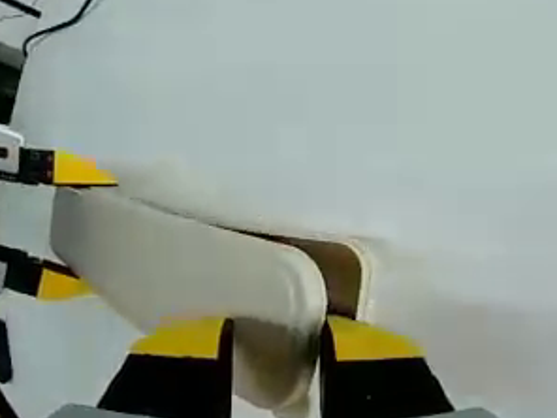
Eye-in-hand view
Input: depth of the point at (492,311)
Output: Close to 5.6 inches.
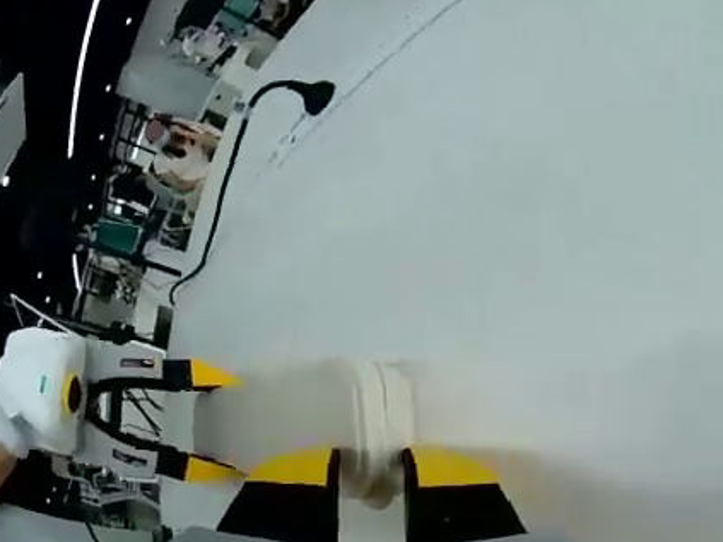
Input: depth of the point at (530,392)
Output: Close to 4.2 inches.
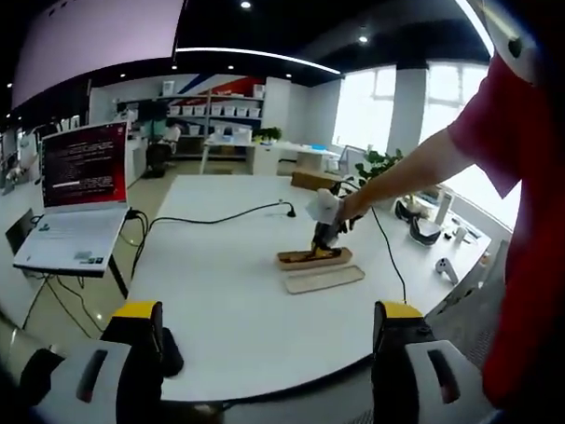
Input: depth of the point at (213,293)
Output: Close to 15.5 inches.
